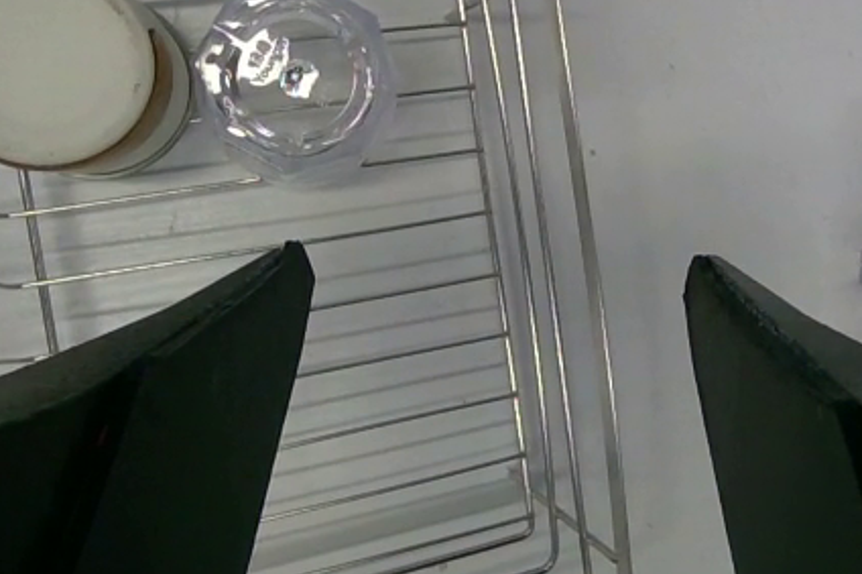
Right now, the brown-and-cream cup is 18 centimeters from the gripper tips.
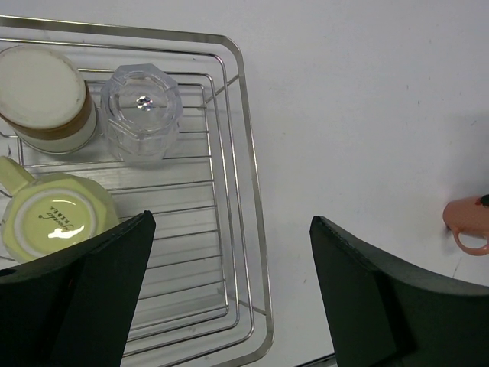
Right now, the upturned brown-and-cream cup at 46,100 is 18 centimeters from the gripper tips.
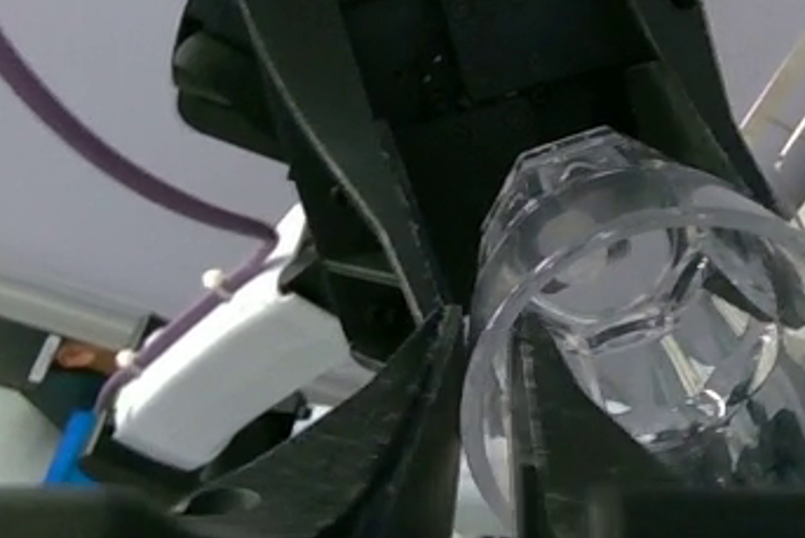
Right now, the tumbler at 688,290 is 6 centimeters from the gripper tips.
